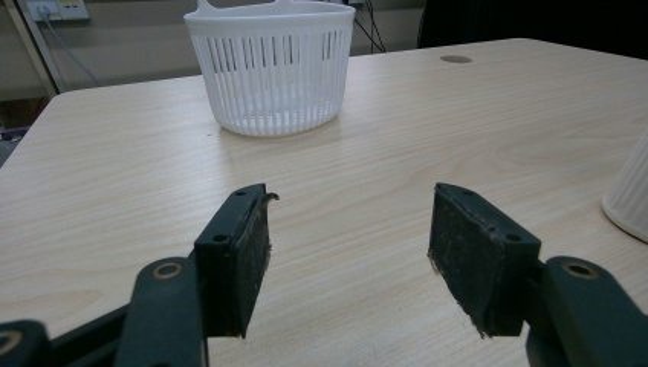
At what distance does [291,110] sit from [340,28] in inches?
2.99

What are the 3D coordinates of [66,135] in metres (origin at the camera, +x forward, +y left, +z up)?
(0.296, 0.232, 0.044)

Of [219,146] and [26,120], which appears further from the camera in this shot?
[26,120]

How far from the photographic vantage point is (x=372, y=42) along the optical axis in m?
1.686

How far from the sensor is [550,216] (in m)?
0.206

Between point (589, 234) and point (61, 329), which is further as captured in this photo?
point (589, 234)

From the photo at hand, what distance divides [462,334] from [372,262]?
5.2 cm

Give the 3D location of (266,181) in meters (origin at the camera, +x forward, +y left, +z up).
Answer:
(0.237, 0.041, 0.002)

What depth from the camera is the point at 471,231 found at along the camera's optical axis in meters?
0.080

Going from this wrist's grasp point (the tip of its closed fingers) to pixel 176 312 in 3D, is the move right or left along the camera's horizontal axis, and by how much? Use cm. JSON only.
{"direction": "left", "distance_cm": 3.4}

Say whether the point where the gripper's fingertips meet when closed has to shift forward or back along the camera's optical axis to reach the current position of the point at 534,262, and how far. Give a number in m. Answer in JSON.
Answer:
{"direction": "back", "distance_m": 0.045}

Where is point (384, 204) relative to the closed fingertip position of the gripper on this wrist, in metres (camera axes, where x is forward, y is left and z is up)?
(0.102, -0.030, -0.005)

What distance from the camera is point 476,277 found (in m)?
0.079

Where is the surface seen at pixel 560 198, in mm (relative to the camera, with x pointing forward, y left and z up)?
(223, -160, -9)

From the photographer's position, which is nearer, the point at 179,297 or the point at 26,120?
the point at 179,297

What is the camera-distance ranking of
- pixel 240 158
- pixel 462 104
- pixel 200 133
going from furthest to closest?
pixel 462 104, pixel 200 133, pixel 240 158

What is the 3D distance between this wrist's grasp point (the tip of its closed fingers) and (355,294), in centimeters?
6.2

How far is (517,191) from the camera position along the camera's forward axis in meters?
0.229

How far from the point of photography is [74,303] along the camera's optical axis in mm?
148

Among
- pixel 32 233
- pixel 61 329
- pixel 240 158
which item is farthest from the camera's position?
pixel 240 158

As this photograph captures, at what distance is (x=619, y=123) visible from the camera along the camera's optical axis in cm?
33.0

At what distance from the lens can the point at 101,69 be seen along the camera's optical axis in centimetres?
132.2

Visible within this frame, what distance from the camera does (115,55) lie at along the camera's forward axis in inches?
51.85

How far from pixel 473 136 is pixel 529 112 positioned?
0.344 feet

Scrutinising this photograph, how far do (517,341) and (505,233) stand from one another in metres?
0.091

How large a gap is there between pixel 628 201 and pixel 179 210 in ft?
0.861

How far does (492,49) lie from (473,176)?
48.6 cm
